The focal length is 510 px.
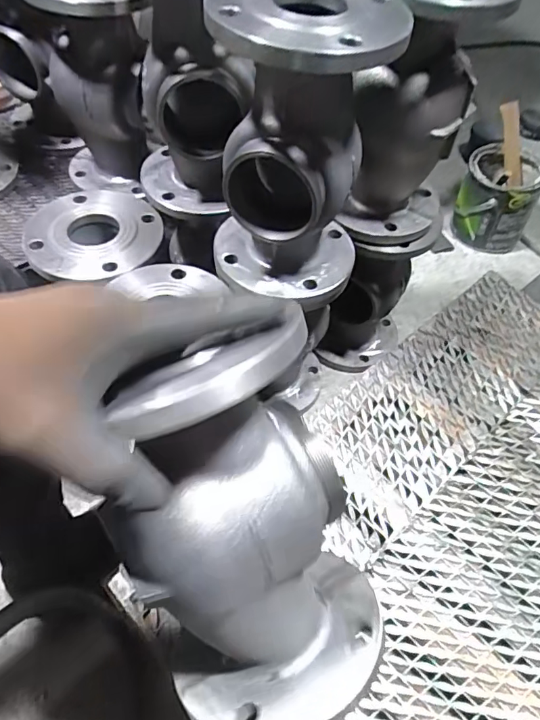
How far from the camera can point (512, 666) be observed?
0.465m

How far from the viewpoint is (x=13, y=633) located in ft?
2.054

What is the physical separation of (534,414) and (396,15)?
0.476m

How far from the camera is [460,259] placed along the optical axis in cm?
114.1

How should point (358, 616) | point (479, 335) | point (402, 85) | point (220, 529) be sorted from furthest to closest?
point (479, 335) → point (402, 85) → point (358, 616) → point (220, 529)

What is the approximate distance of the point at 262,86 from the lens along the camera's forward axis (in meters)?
0.483

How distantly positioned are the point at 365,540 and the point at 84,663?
15.21 inches

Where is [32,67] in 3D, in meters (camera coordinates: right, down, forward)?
(-0.366, -0.450, 0.822)

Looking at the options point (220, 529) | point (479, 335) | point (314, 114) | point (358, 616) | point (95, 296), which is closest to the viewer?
point (95, 296)

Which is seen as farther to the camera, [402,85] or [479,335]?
[479,335]

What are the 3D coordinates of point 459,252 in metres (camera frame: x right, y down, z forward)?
(0.425, -0.240, 1.148)

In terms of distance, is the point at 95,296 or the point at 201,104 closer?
the point at 95,296

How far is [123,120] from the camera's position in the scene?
744mm

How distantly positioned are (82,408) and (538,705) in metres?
0.496

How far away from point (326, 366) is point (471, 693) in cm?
54.4

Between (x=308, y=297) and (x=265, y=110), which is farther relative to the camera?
(x=308, y=297)

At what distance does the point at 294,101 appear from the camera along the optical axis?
0.470 m

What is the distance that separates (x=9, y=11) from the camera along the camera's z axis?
81.0 cm

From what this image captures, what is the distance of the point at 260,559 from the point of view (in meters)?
0.302

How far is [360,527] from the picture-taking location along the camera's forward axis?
540 mm

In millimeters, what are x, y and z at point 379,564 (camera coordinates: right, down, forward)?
(114, 214, 515)

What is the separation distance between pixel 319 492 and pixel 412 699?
0.264 meters

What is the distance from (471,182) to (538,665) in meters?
0.912
